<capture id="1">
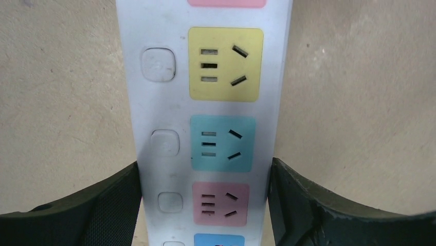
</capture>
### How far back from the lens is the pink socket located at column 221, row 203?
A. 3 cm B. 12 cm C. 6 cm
B

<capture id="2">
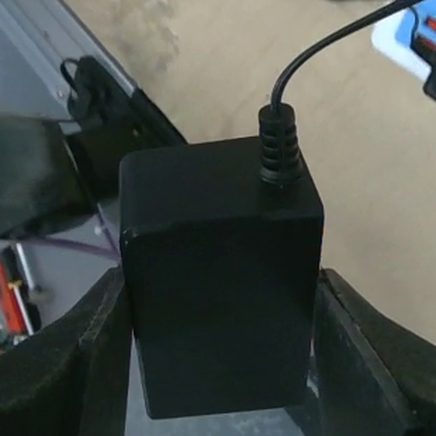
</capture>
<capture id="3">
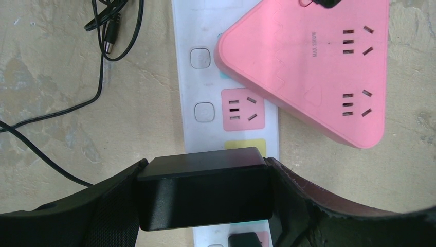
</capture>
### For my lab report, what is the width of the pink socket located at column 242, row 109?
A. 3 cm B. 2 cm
A

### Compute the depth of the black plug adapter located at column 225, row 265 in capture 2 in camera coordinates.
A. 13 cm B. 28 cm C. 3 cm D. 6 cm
A

